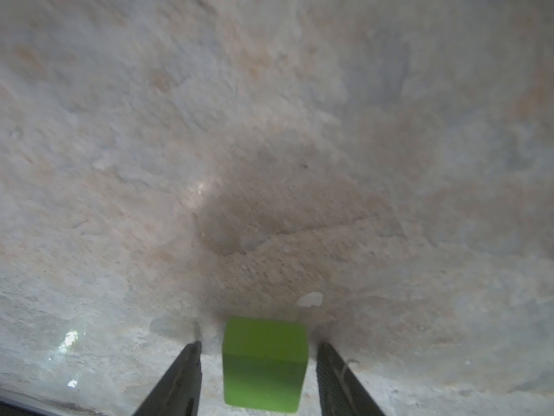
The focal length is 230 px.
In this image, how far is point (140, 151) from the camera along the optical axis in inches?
2.60

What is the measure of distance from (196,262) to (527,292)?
111 mm

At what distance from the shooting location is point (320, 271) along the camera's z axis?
8.1cm

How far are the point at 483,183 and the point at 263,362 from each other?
8.1cm

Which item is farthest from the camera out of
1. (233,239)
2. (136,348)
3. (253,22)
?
(136,348)

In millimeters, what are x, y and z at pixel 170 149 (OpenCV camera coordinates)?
(-31, -15, 66)

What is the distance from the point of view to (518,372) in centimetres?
9.8

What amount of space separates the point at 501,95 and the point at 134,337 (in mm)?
144

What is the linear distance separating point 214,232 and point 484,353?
11.1 centimetres

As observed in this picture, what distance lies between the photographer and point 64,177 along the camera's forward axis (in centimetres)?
6.9

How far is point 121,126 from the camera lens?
63 mm

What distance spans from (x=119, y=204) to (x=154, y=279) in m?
0.03

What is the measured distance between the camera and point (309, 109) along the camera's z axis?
0.203 feet

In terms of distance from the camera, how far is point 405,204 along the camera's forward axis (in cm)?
7.2

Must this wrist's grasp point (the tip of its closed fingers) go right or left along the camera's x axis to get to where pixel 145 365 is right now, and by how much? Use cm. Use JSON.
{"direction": "left", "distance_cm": 5.5}

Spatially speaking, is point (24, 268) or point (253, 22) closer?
point (253, 22)

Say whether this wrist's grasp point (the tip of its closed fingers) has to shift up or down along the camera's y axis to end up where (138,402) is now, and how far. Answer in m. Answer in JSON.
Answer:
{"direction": "down", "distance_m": 0.042}

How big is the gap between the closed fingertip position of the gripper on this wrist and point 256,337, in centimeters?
1.7

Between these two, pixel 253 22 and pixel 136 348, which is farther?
pixel 136 348

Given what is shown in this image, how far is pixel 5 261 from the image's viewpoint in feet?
0.27

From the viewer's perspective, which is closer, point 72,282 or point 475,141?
point 475,141

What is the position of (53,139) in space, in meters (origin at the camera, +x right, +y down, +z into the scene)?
(-0.066, -0.019, 0.065)

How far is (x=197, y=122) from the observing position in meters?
0.06

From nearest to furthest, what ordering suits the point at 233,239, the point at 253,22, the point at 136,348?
the point at 253,22, the point at 233,239, the point at 136,348

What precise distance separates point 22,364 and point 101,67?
0.475ft

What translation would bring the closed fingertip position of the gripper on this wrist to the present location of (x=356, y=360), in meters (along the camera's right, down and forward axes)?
(0.040, 0.005, 0.005)

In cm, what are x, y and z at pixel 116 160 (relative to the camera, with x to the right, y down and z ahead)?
(-4.9, -1.3, 6.7)
